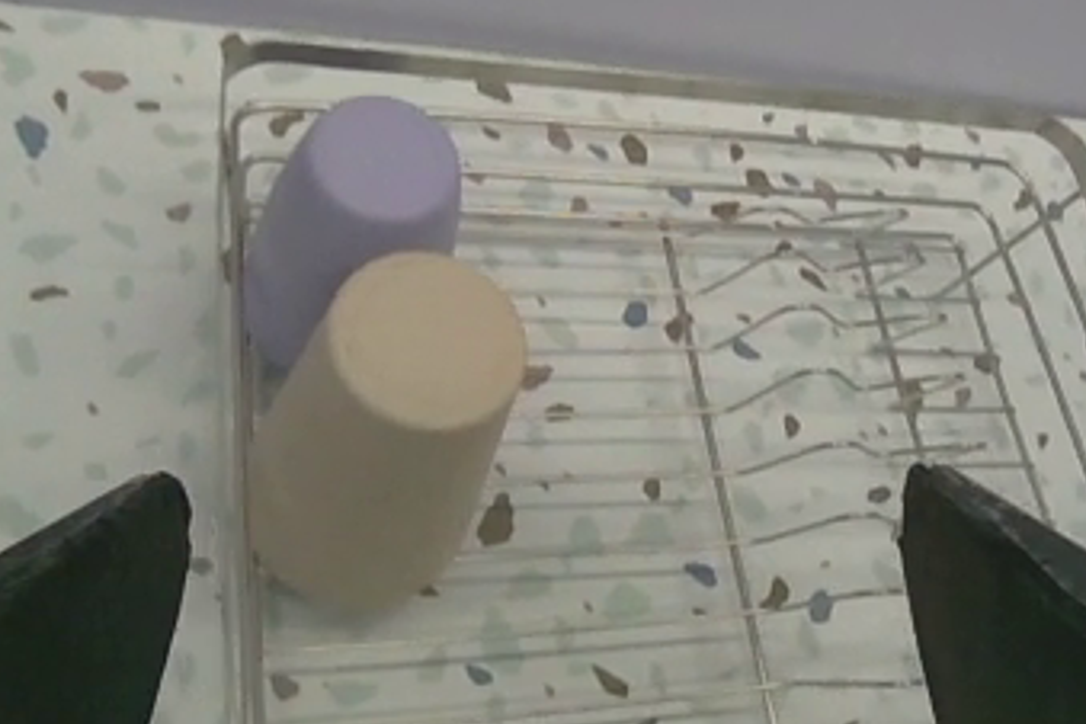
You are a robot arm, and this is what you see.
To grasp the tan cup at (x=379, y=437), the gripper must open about 6.8 cm.
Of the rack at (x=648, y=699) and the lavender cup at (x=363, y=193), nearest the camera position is the lavender cup.
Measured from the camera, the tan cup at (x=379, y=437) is 36.0 cm away.
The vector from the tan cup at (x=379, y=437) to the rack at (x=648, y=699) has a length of 20.2 cm.
